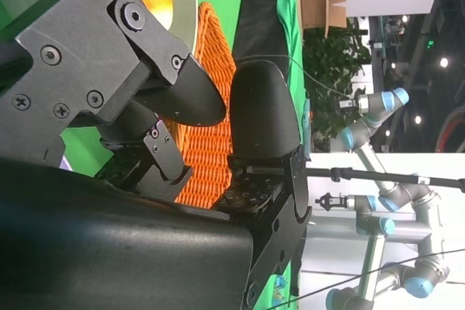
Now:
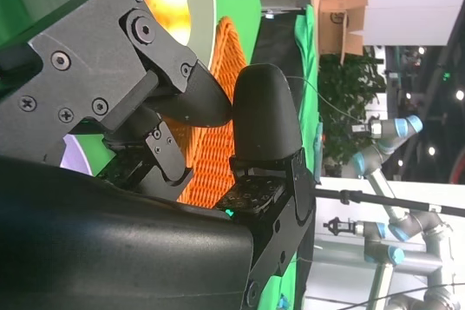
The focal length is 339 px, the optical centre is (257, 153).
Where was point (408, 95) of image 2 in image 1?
[393, 65]
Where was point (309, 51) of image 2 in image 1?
[292, 28]
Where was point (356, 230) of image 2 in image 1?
[347, 204]
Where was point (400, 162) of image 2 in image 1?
[387, 133]
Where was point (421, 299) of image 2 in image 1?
[412, 265]
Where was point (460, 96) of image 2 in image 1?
[444, 64]
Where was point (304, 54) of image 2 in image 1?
[287, 31]
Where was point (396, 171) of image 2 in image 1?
[384, 141]
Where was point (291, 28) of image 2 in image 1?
[273, 4]
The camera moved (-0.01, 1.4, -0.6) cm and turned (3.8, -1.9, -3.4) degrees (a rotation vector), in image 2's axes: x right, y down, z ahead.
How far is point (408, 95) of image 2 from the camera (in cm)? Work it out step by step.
In image 1: (393, 65)
Lens distortion: small
With the camera's turn undone = (393, 65) rotated by (-3.8, 1.9, 3.4) degrees = (409, 96)
Parallax in x = 409 - 408 = 1 px, too small to triangulate
Depth ≈ 532.0 cm
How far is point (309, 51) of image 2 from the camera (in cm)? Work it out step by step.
In image 1: (292, 28)
Lens distortion: small
With the camera's turn undone = (292, 28) rotated by (-3.8, 1.9, 3.4) degrees = (309, 55)
Parallax in y = 55 - 51 = 4 px, too small to triangulate
Depth ≈ 125.7 cm
